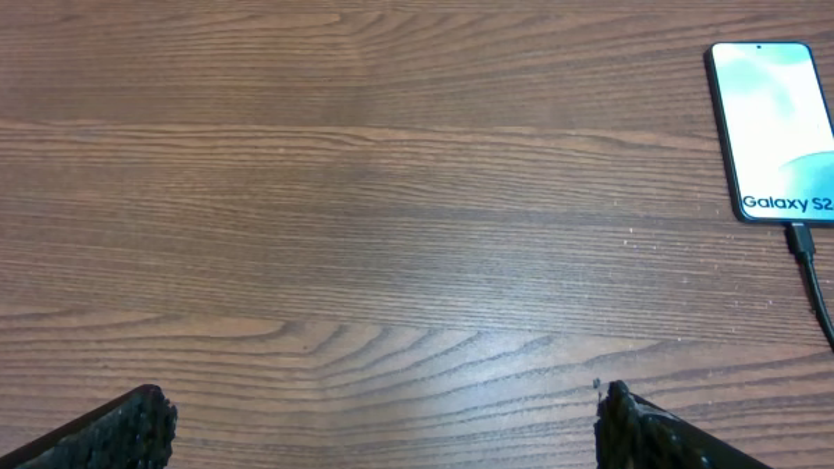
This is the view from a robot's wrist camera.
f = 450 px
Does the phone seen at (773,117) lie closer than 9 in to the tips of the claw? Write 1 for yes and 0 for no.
0

